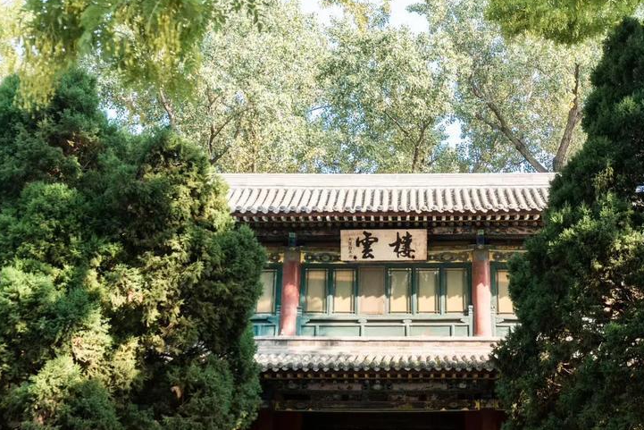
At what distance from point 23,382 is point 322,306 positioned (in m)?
6.57

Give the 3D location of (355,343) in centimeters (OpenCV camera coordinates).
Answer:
(50, 189, 1150)

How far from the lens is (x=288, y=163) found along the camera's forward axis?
22163 mm

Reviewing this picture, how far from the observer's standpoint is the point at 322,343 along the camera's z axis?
1148 centimetres

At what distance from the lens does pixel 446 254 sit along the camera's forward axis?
12090mm

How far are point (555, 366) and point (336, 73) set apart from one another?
1787cm

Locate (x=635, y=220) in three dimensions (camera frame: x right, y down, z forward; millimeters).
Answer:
(2515, 41, 6161)

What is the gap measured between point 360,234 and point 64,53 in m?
8.08

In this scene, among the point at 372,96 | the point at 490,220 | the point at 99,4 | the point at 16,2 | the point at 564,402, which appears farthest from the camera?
the point at 372,96

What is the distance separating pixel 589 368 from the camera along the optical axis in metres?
5.84

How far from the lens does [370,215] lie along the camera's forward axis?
11.3 metres

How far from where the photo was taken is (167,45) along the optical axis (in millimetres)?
4228

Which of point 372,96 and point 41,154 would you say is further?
point 372,96

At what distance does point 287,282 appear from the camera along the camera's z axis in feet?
39.6

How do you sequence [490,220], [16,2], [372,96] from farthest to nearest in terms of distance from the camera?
1. [372,96]
2. [490,220]
3. [16,2]

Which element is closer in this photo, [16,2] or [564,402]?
[564,402]

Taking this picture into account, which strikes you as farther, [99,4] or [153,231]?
[153,231]

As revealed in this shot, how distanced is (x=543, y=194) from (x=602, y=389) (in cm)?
745

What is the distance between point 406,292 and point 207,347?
571 centimetres

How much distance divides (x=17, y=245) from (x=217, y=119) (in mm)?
16109

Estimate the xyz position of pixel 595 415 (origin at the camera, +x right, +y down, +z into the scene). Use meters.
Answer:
(2.05, 1.50, 5.71)

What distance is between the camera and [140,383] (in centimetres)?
629

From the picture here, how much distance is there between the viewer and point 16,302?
5.98m
